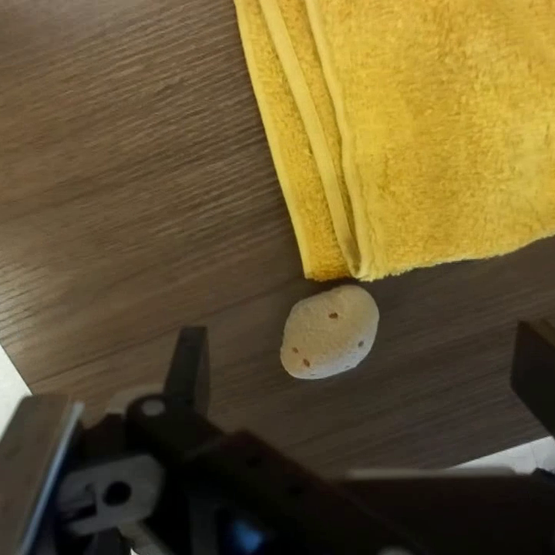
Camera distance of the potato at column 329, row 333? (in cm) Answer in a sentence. Looking through the camera, the potato at column 329, row 333 is about 28.8 cm away.
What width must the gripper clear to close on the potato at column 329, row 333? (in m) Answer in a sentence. A gripper closing on the potato at column 329, row 333 needs an opening of about 0.055 m.
